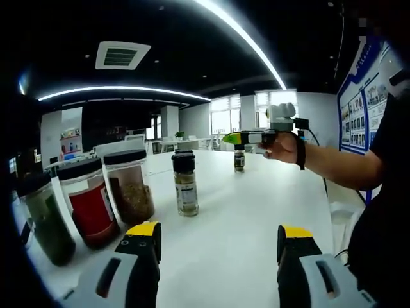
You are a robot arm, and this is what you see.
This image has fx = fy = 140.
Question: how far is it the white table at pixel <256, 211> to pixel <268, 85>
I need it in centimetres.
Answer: 476.0

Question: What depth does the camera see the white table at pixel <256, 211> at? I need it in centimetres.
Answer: 23.0

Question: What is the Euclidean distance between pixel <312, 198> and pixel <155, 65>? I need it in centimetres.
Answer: 332.8

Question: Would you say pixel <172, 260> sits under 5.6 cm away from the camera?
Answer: No

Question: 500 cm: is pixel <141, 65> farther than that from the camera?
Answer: No

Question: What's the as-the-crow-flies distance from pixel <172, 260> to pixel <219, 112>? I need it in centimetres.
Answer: 578.6

